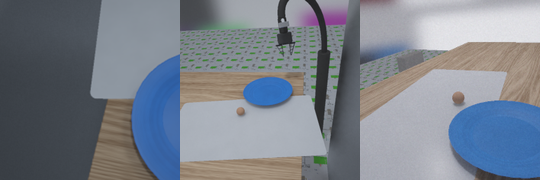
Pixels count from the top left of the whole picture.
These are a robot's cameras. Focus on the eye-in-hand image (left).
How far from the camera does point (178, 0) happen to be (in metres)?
0.399

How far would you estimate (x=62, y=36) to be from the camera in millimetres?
592

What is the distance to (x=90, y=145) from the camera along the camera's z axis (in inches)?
37.54

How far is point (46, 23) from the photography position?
0.514m

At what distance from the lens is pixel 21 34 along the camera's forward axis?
442 mm
